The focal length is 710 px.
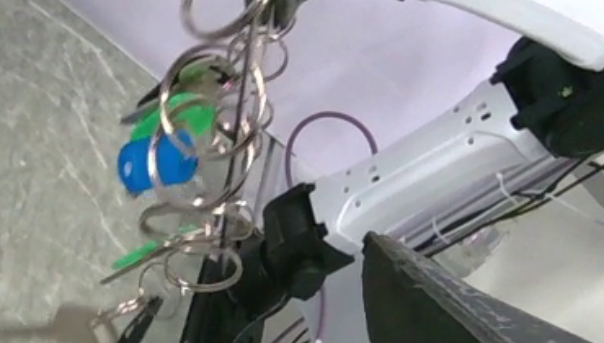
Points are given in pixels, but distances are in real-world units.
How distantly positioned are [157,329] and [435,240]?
46.7 centimetres

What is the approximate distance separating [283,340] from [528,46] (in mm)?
387

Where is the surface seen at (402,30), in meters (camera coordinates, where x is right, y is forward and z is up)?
(0.116, 0.869, 0.169)

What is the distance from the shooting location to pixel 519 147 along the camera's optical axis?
1.906ft

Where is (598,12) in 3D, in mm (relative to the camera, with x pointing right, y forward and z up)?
(187, 482, 102)

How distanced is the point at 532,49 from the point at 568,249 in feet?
2.767

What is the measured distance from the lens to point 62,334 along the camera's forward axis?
22.13 inches

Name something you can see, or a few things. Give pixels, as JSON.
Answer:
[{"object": "keys", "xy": [165, 147]}]

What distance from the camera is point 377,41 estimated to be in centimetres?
88.0

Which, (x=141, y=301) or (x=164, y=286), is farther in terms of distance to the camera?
(x=164, y=286)

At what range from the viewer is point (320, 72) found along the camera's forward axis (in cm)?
91.3

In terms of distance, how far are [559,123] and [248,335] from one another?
0.352 metres

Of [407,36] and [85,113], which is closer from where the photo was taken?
[85,113]

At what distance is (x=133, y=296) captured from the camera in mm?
636

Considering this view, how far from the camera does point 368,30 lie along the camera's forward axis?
2.868ft

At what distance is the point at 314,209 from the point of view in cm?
66.0

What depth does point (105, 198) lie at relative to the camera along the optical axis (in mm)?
684

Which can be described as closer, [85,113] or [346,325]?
[85,113]
